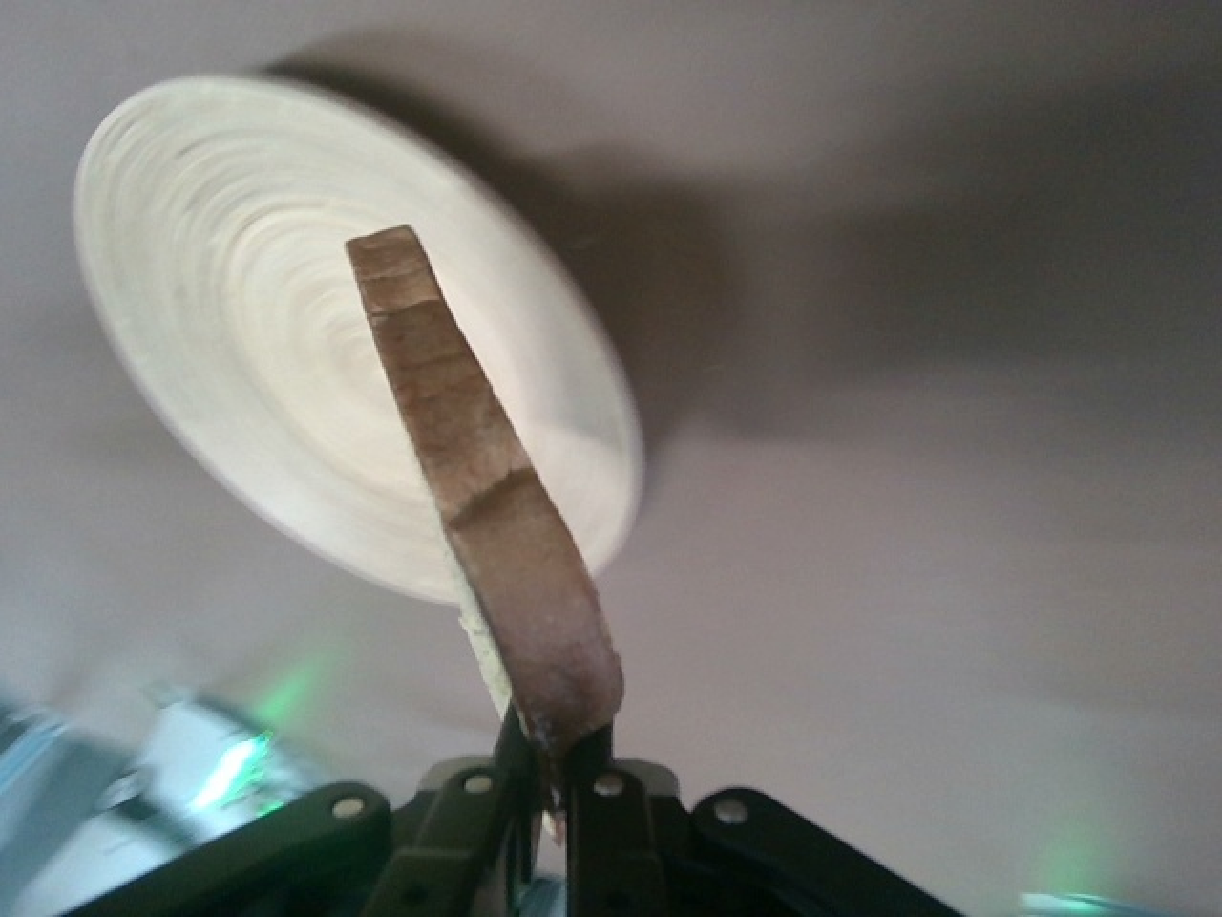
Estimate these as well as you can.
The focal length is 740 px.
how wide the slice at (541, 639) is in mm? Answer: Probably around 19 mm.
